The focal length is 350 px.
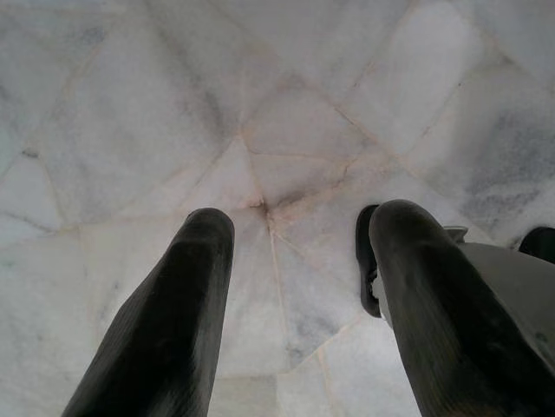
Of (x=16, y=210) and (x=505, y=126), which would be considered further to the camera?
(x=16, y=210)

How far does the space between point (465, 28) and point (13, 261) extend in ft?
3.105

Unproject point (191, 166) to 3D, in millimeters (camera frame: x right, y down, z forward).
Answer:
(-165, -76, 653)

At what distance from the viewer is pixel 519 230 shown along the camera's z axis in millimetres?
616

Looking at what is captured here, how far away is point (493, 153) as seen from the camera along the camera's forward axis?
2.010 ft

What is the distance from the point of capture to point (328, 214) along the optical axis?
638mm

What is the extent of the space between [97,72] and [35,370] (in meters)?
0.600

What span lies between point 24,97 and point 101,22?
208 mm

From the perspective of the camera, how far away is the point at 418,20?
0.610 m

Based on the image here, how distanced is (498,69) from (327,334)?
55.3 centimetres

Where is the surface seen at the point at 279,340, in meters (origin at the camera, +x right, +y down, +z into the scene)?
(-0.002, 0.248, 0.658)

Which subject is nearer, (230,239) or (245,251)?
(230,239)

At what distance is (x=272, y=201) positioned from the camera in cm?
64.5

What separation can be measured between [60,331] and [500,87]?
0.938 metres

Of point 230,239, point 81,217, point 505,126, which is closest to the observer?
point 230,239

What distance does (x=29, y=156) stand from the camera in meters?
0.679

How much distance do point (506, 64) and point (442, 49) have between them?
112mm

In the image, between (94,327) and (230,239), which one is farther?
(94,327)

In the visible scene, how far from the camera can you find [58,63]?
0.662 metres

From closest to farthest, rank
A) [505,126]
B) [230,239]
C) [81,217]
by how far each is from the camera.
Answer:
1. [230,239]
2. [505,126]
3. [81,217]

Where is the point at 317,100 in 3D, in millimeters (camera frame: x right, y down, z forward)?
(66, -191, 629)

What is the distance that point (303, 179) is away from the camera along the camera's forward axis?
2.094 ft

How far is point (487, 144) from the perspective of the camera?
2.009 feet
